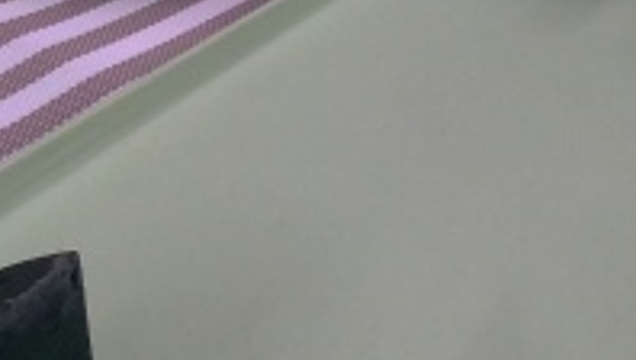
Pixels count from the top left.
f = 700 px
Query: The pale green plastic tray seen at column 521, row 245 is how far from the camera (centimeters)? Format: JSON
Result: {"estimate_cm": 21.3}
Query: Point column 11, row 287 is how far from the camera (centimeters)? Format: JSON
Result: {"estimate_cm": 7.9}
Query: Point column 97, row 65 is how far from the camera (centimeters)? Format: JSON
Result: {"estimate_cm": 25.6}
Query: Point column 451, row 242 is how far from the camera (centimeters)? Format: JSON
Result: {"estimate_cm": 21.1}
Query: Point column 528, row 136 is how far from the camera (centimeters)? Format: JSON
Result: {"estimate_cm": 25.1}
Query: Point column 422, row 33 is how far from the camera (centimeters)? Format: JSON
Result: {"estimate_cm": 28.9}
